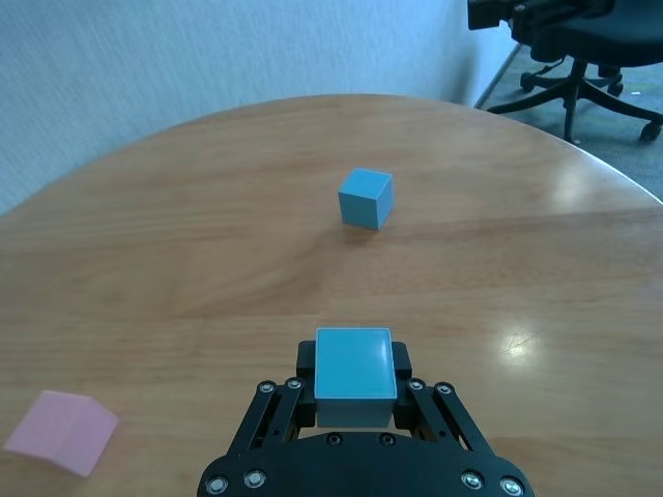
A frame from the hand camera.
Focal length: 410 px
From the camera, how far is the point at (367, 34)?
Looks like 86.9 centimetres.

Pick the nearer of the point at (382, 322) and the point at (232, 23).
The point at (382, 322) is in front.

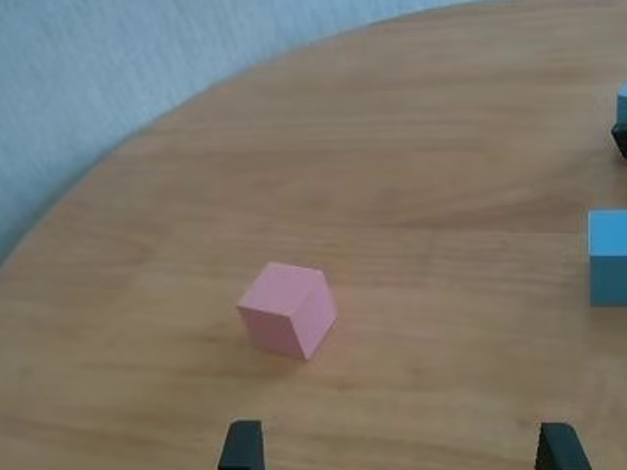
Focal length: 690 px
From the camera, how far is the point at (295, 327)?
Looks like 30.4 centimetres.

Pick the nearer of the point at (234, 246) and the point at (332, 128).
The point at (234, 246) is in front.

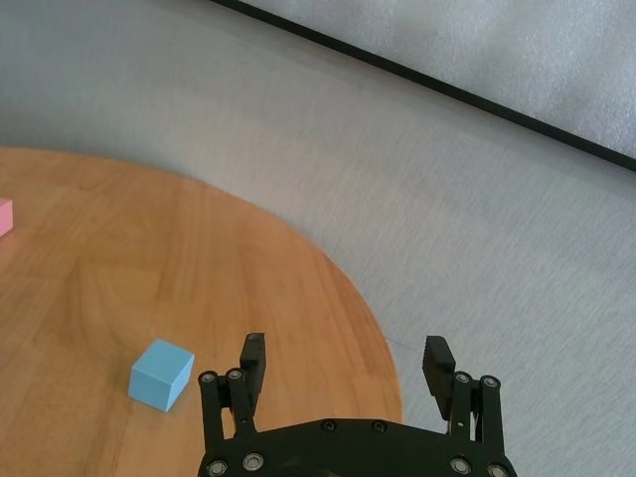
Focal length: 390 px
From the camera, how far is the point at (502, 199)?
Looks like 48.9 centimetres.

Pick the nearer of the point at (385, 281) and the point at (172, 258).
The point at (172, 258) is in front.

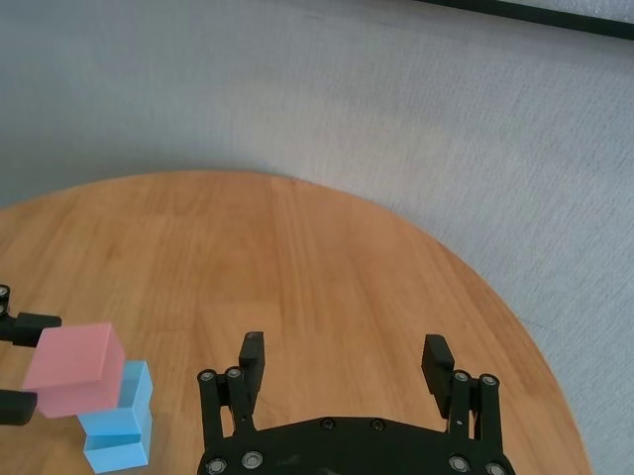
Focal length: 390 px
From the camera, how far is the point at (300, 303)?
Looks like 36.6 centimetres.

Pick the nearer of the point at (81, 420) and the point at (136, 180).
The point at (81, 420) is in front.

